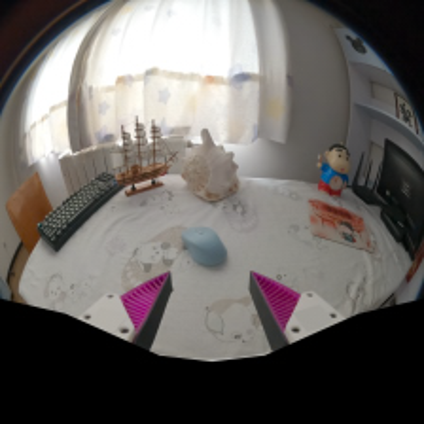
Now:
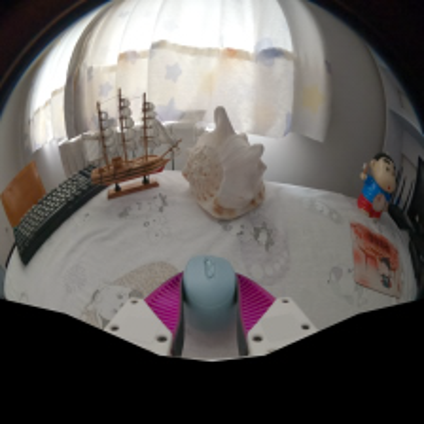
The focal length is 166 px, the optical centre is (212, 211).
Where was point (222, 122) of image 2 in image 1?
[207, 139]
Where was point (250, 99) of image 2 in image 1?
[225, 116]
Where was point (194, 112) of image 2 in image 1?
[181, 128]
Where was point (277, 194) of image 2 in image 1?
[248, 184]
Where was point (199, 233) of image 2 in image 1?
[198, 210]
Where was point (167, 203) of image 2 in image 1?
[173, 195]
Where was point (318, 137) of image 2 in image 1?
[281, 139]
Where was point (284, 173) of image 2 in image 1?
[256, 171]
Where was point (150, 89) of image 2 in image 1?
[146, 111]
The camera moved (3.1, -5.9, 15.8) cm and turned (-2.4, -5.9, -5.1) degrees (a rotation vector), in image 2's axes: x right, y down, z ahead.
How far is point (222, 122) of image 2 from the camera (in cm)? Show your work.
Same point in image 1: (207, 139)
Lens distortion: too large to triangulate
Estimated depth ≈ 27.3 cm
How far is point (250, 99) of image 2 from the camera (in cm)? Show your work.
Same point in image 1: (225, 116)
Lens distortion: too large to triangulate
Estimated depth ≈ 42.0 cm
